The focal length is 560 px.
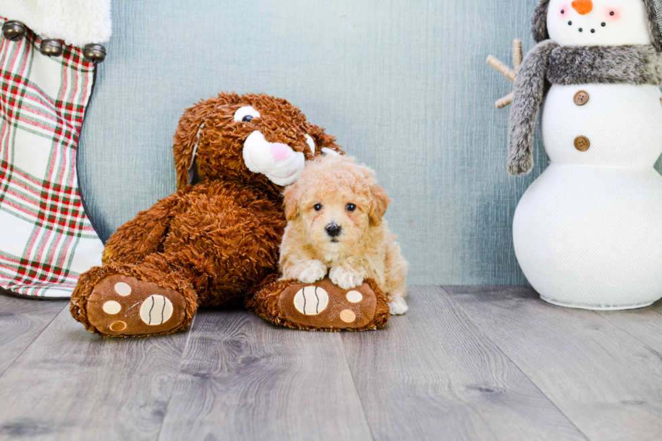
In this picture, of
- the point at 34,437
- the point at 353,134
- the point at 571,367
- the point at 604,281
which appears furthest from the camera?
the point at 353,134

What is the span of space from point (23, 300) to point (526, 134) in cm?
114

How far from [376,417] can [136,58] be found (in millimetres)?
1031

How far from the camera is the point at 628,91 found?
3.84ft

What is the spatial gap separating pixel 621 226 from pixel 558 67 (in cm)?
36

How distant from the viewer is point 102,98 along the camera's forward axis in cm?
134

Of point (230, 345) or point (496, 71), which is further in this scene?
point (496, 71)

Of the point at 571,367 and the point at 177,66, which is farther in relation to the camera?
the point at 177,66

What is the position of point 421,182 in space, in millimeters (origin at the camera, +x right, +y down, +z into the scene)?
(226, -94, 1400)

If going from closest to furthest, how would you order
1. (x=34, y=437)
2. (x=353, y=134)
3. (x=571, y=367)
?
(x=34, y=437) < (x=571, y=367) < (x=353, y=134)

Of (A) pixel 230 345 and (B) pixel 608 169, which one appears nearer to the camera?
(A) pixel 230 345

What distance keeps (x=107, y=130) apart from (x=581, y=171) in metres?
1.08

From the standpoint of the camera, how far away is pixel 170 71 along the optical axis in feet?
4.39

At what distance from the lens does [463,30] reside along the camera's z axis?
1.38 metres

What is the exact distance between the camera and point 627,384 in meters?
0.81

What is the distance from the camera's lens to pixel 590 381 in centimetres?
81

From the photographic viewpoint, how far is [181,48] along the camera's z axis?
1336 millimetres

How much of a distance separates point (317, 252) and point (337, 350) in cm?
21

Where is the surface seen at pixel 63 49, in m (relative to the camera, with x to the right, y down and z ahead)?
(-0.62, -0.39, 1.30)

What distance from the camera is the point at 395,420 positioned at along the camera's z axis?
27.1 inches

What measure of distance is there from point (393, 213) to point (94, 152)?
2.42 feet

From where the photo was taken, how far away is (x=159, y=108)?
1.34 metres

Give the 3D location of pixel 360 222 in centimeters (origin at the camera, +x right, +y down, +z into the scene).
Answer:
(5, 0, 102)
